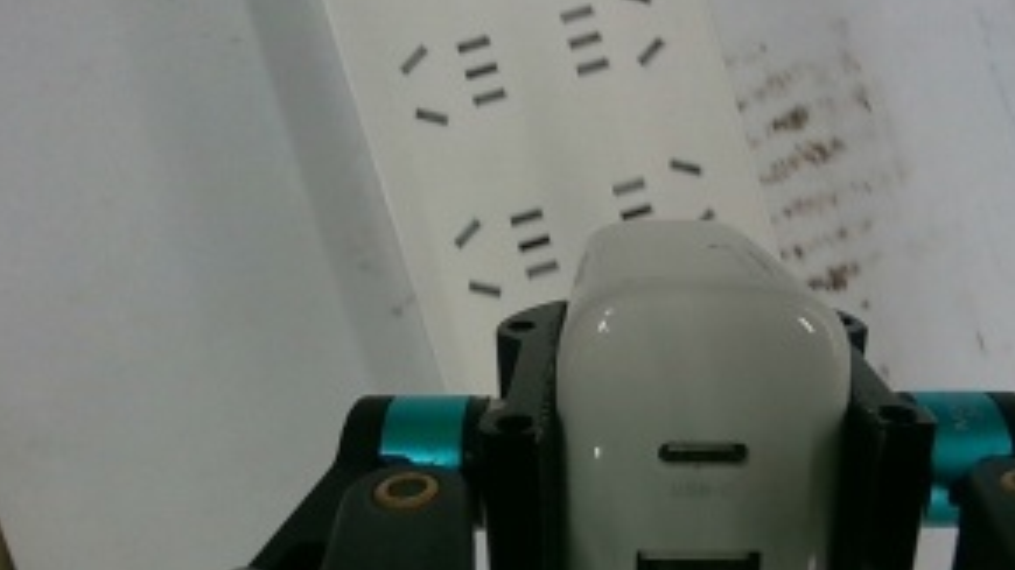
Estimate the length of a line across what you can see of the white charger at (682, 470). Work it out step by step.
Physical size ≈ 2.9 cm
Edges: (565, 470), (834, 470)
Size in pixels = 834 - 565 = 269 px
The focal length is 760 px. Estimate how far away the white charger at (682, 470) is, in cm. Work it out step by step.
Depth = focal length × physical size / size in pixels = 760 × 2.9 / 269 = 8.2 cm
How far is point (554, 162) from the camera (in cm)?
17.9
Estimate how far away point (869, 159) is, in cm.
21.1
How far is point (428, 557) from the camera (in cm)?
6.2
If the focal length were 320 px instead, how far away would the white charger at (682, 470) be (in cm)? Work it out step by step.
Depth = focal length × physical size / size in pixels = 320 × 2.9 / 269 = 3.4 cm
